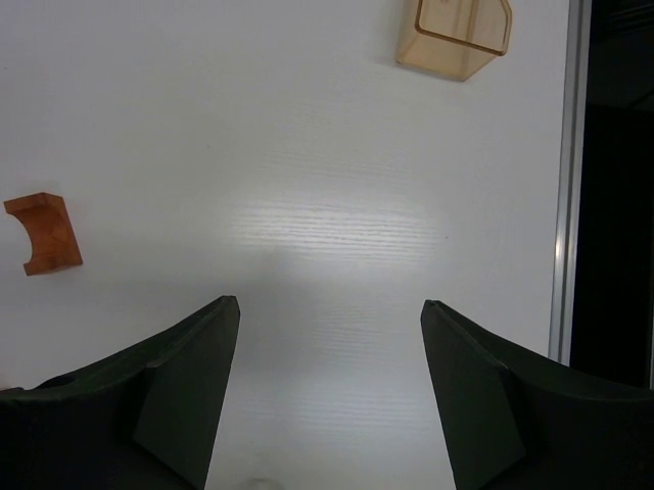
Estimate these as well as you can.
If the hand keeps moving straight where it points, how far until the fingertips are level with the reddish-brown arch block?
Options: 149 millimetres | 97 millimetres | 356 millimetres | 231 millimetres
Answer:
149 millimetres
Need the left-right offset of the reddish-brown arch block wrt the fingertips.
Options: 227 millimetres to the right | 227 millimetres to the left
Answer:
227 millimetres to the left
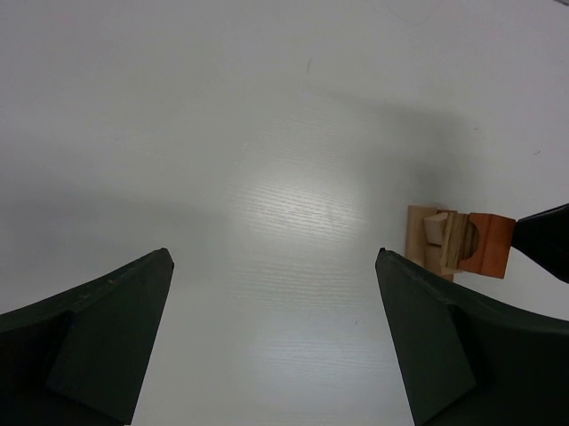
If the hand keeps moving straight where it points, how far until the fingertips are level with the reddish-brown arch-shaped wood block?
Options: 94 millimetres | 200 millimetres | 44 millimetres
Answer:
94 millimetres
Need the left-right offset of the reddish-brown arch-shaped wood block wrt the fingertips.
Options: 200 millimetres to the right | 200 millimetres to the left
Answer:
200 millimetres to the right
